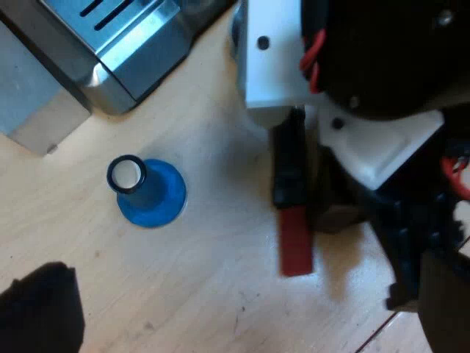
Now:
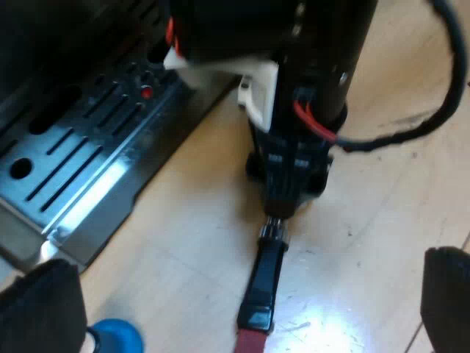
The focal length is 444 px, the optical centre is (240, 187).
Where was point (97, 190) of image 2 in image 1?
[157, 16]
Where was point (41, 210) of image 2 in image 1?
[96, 29]
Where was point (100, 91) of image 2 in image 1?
out of view
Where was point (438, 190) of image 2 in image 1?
out of view
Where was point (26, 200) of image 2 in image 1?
[80, 15]
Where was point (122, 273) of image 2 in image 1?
[173, 116]
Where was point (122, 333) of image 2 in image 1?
[167, 174]
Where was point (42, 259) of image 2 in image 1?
[93, 82]
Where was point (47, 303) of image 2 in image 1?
on the gripper
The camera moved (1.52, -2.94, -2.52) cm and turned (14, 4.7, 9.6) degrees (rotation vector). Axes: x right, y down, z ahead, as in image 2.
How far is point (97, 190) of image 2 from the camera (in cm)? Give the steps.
Same point in image 1: (157, 16)
Lens distortion: small
Without the rotation = (157, 16) rotated by (-14, -4.7, -9.6) degrees = (107, 148)
Parallax in y = 148 − 190 = -42 px
Pixels from centre = 148 − 187 = -39 px
Depth = (focal length × move down − pixels from centre × move ahead) ÷ parallax = (444 × (-2.94) − (-39) × (-2.52)) ÷ (-42) = (-1305.36 − 98.28) ÷ (-42) = -1403.64 ÷ (-42) = 33.4 cm
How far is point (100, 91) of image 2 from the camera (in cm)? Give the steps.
Same point in image 1: out of view, so can't triangulate
Depth ≈ 38.1 cm
